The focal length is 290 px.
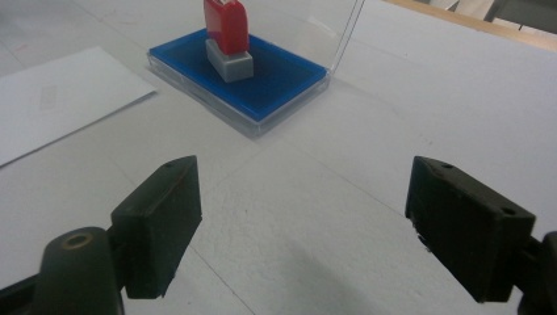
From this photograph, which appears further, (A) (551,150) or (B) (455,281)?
(A) (551,150)

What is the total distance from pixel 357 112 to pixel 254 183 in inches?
4.11

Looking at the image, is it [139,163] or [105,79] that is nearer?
[139,163]

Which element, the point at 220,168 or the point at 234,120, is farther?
the point at 234,120

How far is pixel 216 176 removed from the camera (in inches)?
6.92

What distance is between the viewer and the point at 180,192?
0.08 meters

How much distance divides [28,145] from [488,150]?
31.4 centimetres

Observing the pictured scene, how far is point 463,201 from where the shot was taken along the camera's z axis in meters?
0.07

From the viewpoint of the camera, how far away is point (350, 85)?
24.6cm

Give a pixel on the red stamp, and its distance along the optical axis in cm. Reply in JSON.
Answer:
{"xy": [223, 24], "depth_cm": 19.2}

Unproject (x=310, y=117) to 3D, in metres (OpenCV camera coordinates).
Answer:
(0.025, -0.031, 0.216)

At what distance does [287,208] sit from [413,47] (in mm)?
240

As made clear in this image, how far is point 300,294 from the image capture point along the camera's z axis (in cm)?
13.2

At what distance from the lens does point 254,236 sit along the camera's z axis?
0.492 ft

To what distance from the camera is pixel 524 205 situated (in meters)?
0.17

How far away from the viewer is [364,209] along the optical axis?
0.16 meters

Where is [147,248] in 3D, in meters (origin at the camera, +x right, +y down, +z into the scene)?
(-0.030, 0.021, 0.065)

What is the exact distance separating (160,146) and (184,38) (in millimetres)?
123
